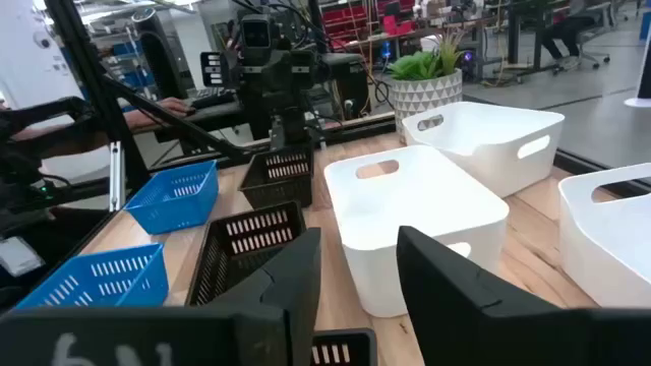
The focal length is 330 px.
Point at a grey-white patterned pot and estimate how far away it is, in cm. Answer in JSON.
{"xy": [421, 96], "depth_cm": 60.2}
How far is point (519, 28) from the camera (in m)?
3.44
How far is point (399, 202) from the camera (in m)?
0.42
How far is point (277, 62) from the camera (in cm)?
53.4
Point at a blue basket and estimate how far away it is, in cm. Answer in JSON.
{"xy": [170, 206], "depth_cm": 50.8}
